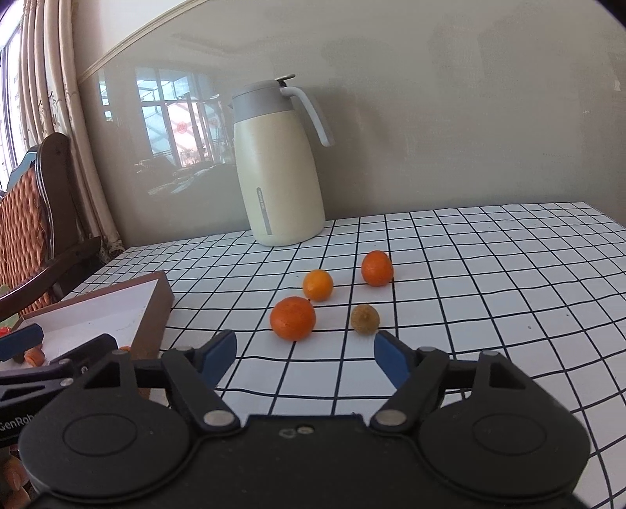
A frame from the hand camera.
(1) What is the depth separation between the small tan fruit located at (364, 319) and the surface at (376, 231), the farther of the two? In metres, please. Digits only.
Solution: 0.211
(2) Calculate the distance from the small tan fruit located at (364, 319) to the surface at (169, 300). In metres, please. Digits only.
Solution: 0.260
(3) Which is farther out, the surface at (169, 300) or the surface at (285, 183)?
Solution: surface at (285, 183)
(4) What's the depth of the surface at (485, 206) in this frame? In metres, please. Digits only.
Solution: 0.462
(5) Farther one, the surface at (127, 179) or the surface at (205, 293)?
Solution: surface at (127, 179)
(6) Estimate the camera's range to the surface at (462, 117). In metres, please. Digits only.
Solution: 0.428
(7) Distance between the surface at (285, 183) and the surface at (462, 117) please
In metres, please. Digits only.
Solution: 0.347
